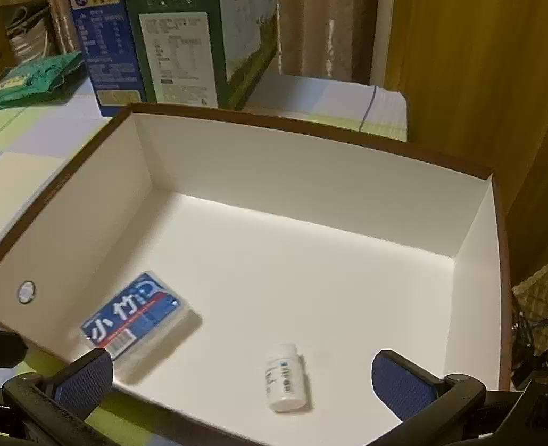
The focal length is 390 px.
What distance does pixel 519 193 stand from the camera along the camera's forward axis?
0.642m

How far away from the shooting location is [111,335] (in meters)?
0.287

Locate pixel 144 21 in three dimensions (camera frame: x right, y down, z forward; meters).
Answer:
(-0.157, -0.260, 0.439)

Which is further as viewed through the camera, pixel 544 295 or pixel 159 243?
pixel 544 295

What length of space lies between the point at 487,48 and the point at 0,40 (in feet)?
4.985

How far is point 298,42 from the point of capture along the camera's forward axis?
1361 millimetres

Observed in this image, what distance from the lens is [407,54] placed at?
0.544 m

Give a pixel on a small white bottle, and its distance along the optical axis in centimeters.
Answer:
(285, 377), 27.4 centimeters

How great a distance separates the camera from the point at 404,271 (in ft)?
1.202

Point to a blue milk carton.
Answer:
[116, 0]

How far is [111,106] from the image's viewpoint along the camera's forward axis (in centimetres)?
55.5

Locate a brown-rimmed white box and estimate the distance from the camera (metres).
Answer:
(478, 235), 0.310 metres

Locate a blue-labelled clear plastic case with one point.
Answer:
[136,309]

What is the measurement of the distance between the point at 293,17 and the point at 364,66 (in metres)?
0.306

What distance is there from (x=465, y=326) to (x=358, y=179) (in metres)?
0.156

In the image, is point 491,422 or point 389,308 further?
point 389,308

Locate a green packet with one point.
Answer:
(34, 81)

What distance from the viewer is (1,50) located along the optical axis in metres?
1.130

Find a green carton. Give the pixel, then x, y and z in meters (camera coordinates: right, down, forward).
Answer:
(201,27), at (-0.082, -0.237, 0.433)

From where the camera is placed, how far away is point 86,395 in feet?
0.304

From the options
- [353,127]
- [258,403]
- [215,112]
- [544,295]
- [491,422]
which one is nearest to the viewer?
[491,422]

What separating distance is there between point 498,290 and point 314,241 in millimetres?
195

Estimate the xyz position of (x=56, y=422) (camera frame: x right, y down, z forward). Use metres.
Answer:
(-0.042, 0.038, 0.062)
